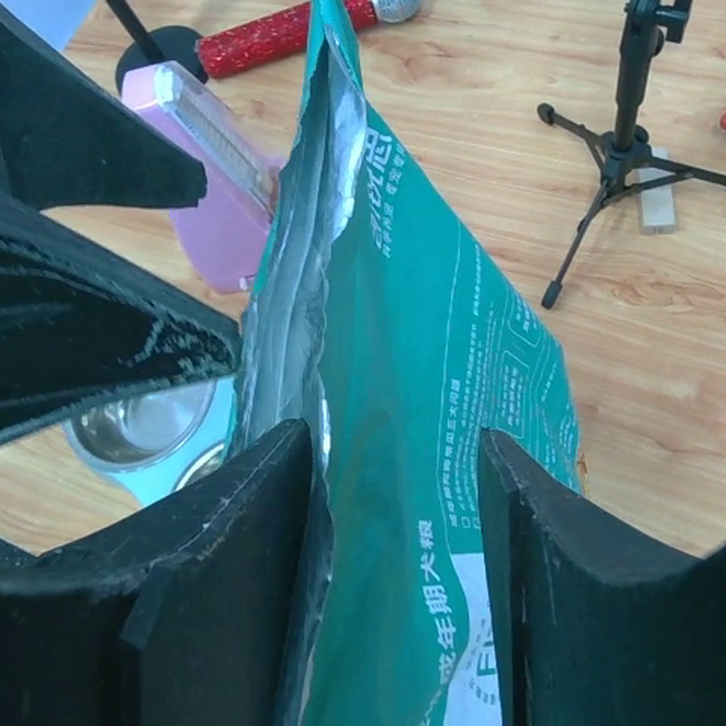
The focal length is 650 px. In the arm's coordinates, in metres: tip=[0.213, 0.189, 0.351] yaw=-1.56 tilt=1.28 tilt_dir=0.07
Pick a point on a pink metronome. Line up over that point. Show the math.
Pink metronome: at (221, 227)
Going straight down, the gripper lands at: (503, 567)
Offset right in the picture ≈ -0.198 m
Offset up in the picture ≈ 0.249 m
Picture right, in the arm's axes = (cos(yaw), sin(yaw)) = (cos(-1.56), sin(-1.56)) = (0.011, -1.000)
Picture up, in the arm's axes = (-sin(yaw), cos(yaw)) = (1.000, 0.011)
Move = offset right × picture right + offset up × picture up = -0.198 × (0.011, -1.000) + 0.249 × (1.000, 0.011) = (0.247, 0.201) m
Goal = tip + move = (0.213, 0.189) + (0.247, 0.201) = (0.460, 0.390) m
Distance to move = √(0.247² + 0.201²) = 0.318 m
Lined up before the move (within 0.02 m)? 0.318 ≥ 0.02, so no
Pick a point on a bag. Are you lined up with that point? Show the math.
Bag: at (403, 351)
Going straight down, the gripper lands at: (503, 567)
Offset right in the picture ≈ -0.001 m
Offset up in the picture ≈ 0.027 m
Picture right, in the arm's axes = (cos(yaw), sin(yaw)) = (cos(-1.56), sin(-1.56)) = (0.011, -1.000)
Picture up, in the arm's axes = (-sin(yaw), cos(yaw)) = (1.000, 0.011)
Move = offset right × picture right + offset up × picture up = -0.001 × (0.011, -1.000) + 0.027 × (1.000, 0.011) = (0.027, 0.001) m
Goal = tip + move = (0.213, 0.189) + (0.027, 0.001) = (0.240, 0.190) m
Distance to move = √(0.027² + 0.001²) = 0.027 m
Lined up (within 0.02 m)? 0.027 ≥ 0.02, so no
